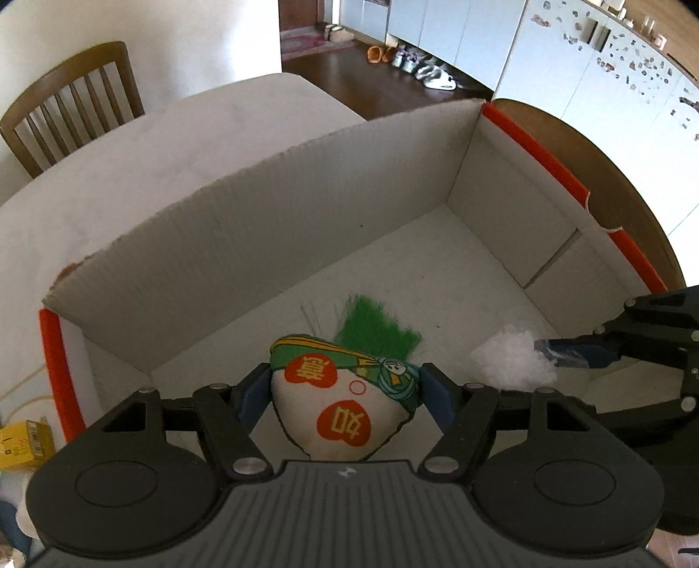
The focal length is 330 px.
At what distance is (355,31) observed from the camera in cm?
204.8

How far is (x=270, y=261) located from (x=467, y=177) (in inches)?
6.37

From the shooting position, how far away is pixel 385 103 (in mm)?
1651

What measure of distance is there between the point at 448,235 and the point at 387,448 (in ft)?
0.56

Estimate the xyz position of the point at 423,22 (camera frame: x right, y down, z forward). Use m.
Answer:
(0.496, -1.735, 1.539)

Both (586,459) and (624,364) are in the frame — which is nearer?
(586,459)

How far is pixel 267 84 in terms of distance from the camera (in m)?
0.36

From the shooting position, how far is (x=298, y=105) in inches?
13.32

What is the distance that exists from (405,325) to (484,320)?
61mm

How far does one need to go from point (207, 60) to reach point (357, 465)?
1212 millimetres

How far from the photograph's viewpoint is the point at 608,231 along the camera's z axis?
14.6 cm

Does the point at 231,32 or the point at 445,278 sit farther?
the point at 231,32

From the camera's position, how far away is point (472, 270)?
0.24 meters

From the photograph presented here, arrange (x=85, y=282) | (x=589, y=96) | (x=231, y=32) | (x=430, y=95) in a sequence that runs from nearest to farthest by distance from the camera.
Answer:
(x=85, y=282) → (x=231, y=32) → (x=589, y=96) → (x=430, y=95)

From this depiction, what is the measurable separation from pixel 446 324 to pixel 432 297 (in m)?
0.02

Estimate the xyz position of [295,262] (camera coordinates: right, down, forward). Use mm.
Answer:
(-32, -18, 208)

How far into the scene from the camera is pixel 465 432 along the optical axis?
7.2 centimetres

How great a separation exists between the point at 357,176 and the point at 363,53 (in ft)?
8.25

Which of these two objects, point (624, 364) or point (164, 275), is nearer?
point (164, 275)

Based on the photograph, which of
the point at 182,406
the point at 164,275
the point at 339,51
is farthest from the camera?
the point at 339,51

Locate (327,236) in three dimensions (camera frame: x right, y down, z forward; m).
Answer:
(-0.013, -0.035, 0.206)

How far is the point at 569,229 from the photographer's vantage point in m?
0.17

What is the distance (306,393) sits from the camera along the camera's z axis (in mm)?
128
